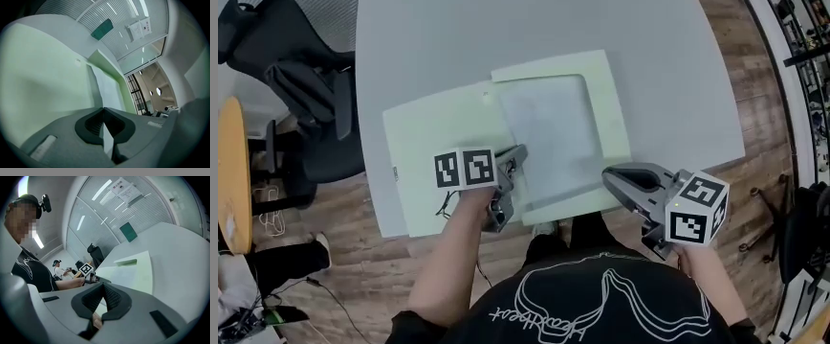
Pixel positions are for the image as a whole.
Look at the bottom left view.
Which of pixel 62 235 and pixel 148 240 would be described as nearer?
pixel 148 240

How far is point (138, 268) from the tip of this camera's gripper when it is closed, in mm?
163

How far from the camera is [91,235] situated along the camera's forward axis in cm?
128.0

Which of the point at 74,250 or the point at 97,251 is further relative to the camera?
the point at 74,250

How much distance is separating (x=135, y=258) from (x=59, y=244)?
16.024 ft

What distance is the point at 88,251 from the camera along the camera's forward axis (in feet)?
4.35

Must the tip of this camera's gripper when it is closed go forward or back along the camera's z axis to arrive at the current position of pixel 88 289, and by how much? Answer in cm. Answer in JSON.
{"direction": "back", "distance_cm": 3.2}

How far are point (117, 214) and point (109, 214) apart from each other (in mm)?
173

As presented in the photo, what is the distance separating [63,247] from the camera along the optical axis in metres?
3.07

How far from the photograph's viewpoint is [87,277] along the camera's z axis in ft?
0.79

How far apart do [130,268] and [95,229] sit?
1.20 metres

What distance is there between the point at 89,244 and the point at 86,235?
286 millimetres

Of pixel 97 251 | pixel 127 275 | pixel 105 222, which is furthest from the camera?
pixel 97 251

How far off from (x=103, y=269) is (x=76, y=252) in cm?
241.0

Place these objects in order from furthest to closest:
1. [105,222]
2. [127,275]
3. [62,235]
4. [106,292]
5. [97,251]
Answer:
[62,235] > [97,251] > [105,222] > [127,275] > [106,292]

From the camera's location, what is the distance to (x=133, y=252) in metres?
0.40

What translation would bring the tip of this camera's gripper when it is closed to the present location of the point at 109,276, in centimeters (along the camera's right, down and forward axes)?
(4.7, 8.0, 25.8)

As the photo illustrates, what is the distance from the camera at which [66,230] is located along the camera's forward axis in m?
1.63

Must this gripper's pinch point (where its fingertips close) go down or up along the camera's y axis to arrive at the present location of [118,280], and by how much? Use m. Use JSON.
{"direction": "down", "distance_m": 0.072}

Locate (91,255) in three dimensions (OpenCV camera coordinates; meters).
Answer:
(-0.380, -0.093, 1.399)

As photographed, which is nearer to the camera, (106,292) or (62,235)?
(106,292)

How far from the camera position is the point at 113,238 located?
3.375 feet

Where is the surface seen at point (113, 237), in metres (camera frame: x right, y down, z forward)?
(0.187, -0.468, 1.032)

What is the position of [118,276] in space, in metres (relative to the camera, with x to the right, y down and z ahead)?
(0.089, 0.112, 0.306)

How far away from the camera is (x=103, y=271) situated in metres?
0.49

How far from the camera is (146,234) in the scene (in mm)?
479

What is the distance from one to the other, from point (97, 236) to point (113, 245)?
49.9cm
